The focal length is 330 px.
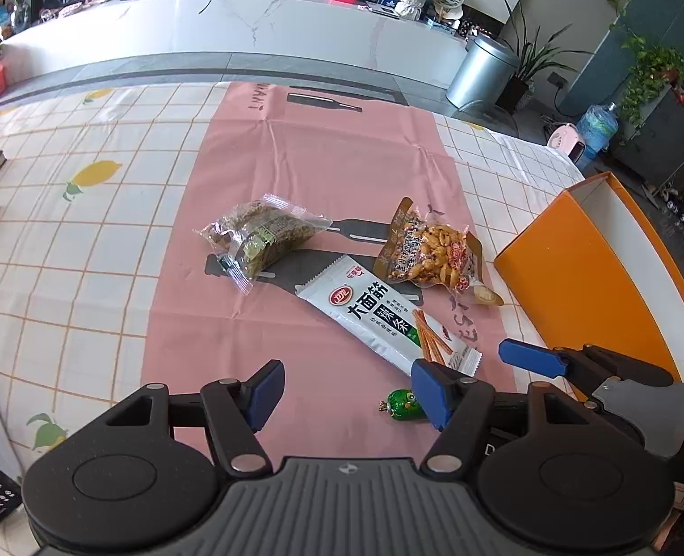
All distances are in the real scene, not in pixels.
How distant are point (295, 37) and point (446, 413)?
161.5cm

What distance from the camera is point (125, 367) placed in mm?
182

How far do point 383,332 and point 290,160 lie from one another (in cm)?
19.8

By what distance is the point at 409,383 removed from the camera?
228mm

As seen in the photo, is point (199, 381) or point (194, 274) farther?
point (194, 274)

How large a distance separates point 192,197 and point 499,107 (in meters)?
1.941

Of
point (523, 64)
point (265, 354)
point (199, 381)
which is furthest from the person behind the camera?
point (523, 64)

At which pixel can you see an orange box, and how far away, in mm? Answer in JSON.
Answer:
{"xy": [583, 275], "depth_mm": 228}

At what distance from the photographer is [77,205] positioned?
229mm

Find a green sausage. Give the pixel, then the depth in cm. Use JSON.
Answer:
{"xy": [402, 406], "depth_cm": 20.1}

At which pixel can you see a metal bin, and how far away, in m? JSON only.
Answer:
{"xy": [480, 71], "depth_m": 1.252}

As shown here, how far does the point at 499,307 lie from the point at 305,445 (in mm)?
213

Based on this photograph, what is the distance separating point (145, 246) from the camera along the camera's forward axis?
230 millimetres

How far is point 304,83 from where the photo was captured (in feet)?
3.874

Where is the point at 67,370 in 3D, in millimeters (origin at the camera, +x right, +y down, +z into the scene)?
(-191, 62, 166)

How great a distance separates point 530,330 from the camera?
11.22 inches

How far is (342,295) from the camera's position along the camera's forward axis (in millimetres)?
236

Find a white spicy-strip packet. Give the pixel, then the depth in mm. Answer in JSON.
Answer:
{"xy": [382, 317], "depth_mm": 233}

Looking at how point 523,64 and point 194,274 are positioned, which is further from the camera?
point 523,64

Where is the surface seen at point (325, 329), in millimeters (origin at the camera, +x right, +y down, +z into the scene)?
(-12, 36, 234)

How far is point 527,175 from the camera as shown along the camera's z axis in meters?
0.445

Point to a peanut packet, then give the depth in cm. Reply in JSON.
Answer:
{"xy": [429, 252], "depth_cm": 27.2}

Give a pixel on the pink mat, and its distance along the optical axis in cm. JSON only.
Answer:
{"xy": [311, 176], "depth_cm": 31.1}
